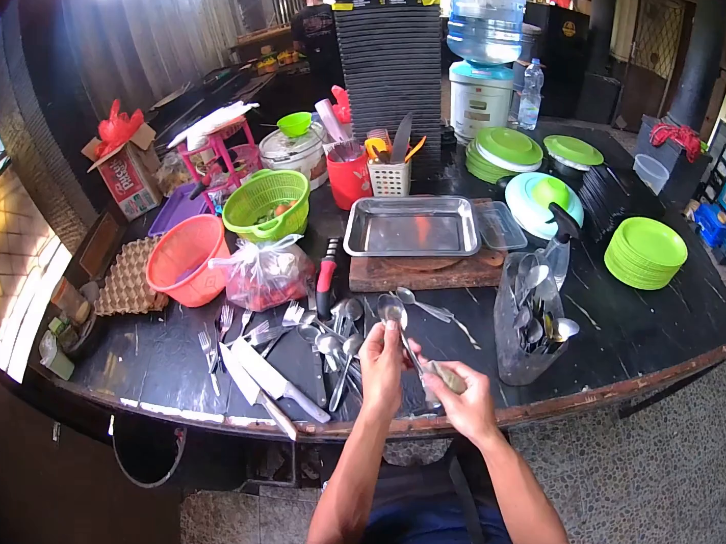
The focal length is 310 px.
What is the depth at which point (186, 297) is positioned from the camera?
2.337 ft

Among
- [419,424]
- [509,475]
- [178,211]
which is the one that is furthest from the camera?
[178,211]

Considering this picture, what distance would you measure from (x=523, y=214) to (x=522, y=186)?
7.9 centimetres

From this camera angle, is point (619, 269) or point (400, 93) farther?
point (400, 93)

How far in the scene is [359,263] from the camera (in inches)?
29.10

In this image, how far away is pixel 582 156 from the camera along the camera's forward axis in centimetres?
82.3

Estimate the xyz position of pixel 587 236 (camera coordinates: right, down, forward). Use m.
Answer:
(0.619, -0.106, 0.706)

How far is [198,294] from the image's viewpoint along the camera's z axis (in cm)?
71.3

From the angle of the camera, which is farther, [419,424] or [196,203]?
[196,203]

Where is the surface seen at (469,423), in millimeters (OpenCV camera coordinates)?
(137, 201, 362)

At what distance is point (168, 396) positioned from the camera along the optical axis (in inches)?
23.74

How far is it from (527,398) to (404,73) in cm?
82.7

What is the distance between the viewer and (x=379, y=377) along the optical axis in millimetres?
399

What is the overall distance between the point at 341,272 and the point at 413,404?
346mm

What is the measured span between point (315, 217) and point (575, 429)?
1.461 metres

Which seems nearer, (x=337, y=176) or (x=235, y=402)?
(x=235, y=402)

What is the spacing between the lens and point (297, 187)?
885 millimetres

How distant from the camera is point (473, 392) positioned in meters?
0.384

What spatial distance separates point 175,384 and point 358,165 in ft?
2.404

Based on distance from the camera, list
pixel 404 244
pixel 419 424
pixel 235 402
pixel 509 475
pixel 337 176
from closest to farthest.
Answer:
pixel 509 475, pixel 419 424, pixel 235 402, pixel 404 244, pixel 337 176

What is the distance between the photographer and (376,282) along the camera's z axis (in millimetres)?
697

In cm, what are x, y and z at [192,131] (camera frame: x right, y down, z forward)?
(-50.7, -40.6, 74.6)

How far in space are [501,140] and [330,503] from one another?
1038mm
